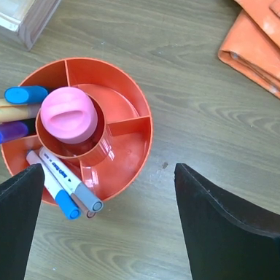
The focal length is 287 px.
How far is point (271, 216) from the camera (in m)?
0.081
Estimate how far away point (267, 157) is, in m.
0.362
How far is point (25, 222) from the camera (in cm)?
12.1
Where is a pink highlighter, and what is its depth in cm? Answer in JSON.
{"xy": [67, 113], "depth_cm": 21.3}
